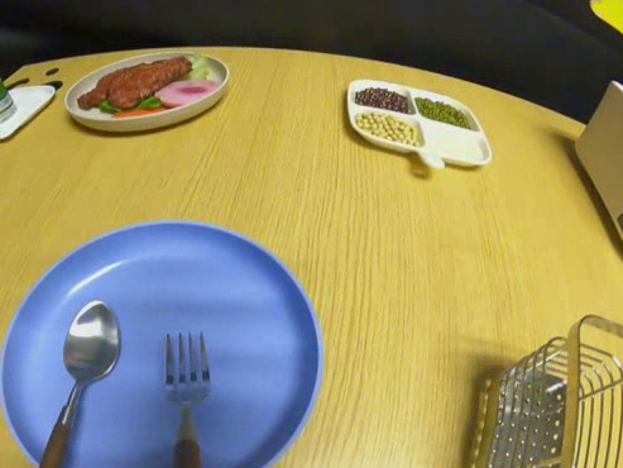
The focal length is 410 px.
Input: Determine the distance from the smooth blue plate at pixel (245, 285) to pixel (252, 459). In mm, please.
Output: 137 millimeters
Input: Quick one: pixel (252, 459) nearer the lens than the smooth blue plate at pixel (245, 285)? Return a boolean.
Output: True
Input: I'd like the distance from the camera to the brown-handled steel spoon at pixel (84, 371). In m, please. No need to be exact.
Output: It's roughly 0.23 meters from the lens.
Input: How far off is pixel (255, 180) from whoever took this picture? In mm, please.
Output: Pixel (255, 180) sits about 388 millimeters away.
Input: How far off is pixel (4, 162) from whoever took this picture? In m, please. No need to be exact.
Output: Approximately 0.40 meters.
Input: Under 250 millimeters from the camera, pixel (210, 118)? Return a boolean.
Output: False
